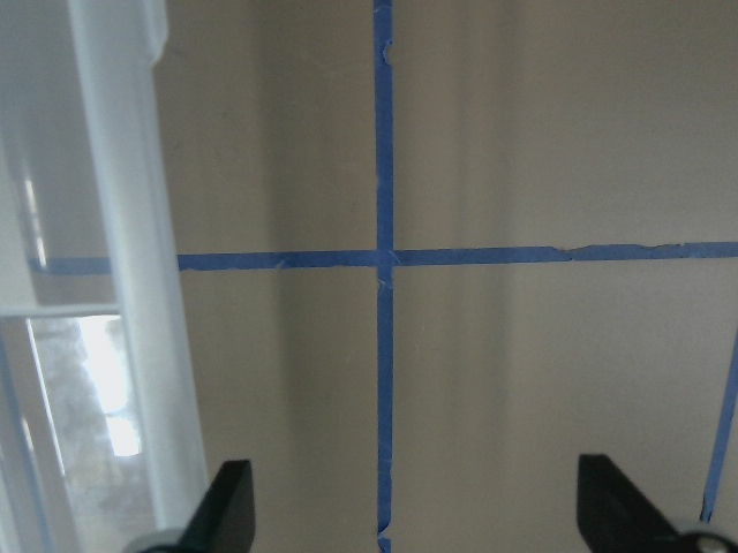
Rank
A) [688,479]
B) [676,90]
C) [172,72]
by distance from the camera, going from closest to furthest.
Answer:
[172,72] < [676,90] < [688,479]

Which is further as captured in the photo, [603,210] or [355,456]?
[355,456]

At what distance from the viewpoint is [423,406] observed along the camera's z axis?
0.351 meters

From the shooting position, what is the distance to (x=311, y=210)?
309 millimetres

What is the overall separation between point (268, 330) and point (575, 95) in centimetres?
22.7

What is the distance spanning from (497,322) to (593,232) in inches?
3.15

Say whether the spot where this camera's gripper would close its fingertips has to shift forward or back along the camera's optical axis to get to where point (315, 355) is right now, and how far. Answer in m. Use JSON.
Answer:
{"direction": "forward", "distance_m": 0.175}

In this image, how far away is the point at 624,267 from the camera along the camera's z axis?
0.334m

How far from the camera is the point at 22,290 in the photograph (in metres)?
0.309

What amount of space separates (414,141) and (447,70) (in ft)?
0.136

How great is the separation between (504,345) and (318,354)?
11.9cm

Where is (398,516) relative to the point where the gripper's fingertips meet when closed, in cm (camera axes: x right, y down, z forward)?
(0.5, 11.2, 21.6)

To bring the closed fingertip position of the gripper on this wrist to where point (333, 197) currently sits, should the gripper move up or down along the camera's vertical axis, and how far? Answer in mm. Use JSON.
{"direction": "up", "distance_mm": 104}

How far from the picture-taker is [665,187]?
1.053 ft

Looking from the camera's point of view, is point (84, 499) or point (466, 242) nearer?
point (466, 242)

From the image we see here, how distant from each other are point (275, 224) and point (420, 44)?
0.128 meters

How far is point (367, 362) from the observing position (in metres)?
0.339

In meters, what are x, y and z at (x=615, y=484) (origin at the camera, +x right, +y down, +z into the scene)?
(0.057, 0.050, 0.126)

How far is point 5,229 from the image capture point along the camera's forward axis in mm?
298

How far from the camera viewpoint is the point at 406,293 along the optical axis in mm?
328

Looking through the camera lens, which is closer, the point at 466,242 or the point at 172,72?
the point at 172,72

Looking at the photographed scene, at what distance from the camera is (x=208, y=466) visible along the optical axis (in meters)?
0.352

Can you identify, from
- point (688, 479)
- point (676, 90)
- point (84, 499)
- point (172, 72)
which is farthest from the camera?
point (688, 479)

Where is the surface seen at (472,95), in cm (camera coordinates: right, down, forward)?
(5.4, -9.9, 29.7)

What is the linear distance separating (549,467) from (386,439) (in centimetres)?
11.8

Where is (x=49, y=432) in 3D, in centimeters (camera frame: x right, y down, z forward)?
(-20.7, 10.1, 33.6)

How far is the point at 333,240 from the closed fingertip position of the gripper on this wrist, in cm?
17.8
